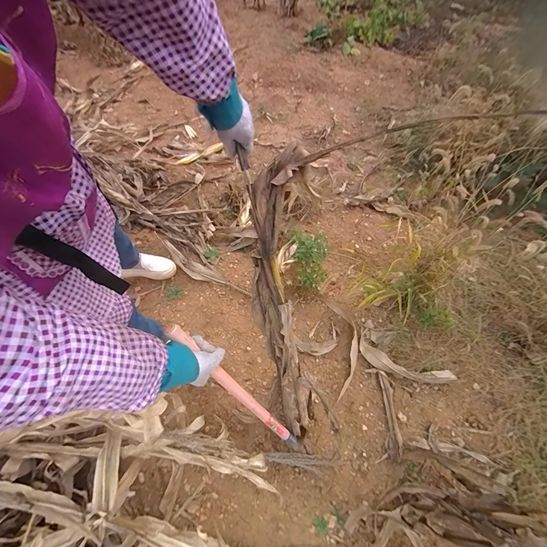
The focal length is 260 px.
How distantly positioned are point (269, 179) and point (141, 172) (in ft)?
3.932

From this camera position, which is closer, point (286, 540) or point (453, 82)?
point (286, 540)

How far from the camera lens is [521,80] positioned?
1106 millimetres

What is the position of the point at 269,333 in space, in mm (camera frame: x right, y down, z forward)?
(-12, 167, 731)

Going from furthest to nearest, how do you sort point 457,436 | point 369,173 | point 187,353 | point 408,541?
point 369,173
point 457,436
point 408,541
point 187,353

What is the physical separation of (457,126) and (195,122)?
1623 mm

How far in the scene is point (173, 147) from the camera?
1776 millimetres

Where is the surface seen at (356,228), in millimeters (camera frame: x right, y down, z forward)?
(413, -223, 1317)

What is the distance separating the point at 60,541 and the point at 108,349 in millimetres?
764

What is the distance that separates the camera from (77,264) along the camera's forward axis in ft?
1.439

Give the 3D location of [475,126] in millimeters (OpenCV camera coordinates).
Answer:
(948, -689, 1238)

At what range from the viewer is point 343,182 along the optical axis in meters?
1.570

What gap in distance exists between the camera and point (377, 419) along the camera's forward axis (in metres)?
0.926

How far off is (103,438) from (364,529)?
850 millimetres

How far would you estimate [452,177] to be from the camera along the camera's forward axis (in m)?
1.263

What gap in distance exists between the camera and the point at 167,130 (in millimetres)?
1873

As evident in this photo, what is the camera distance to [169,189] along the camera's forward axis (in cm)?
131.3

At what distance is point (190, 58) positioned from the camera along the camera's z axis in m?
0.366

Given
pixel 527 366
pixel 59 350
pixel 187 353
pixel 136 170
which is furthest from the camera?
pixel 136 170

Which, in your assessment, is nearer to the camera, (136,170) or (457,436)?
(457,436)

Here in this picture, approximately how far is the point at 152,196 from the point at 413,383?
4.726 ft

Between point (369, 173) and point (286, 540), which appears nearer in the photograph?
point (286, 540)

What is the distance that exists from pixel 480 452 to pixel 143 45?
1350 millimetres
